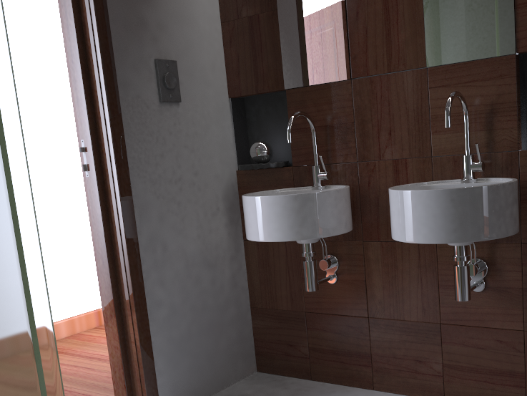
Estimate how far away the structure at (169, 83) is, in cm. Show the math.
Edge pixels: (165, 59), (170, 102)
Physical size ≈ 17.1 cm
Size in the image = √((170 − 165)² + (102 − 59)²) = 43 px
Focal length ≈ 630 px
Depth = focal length × physical size ÷ size in the image = 630 × 17.1 ÷ 43 = 250.5 cm
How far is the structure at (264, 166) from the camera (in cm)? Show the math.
Edge pixels: (238, 167), (290, 163)
Physical size ≈ 23.0 cm
Size in the image = √((290 − 238)² + (167 − 163)²) = 52 px
Depth = focal length × physical size ÷ size in the image = 630 × 23.0 ÷ 52 = 278.7 cm
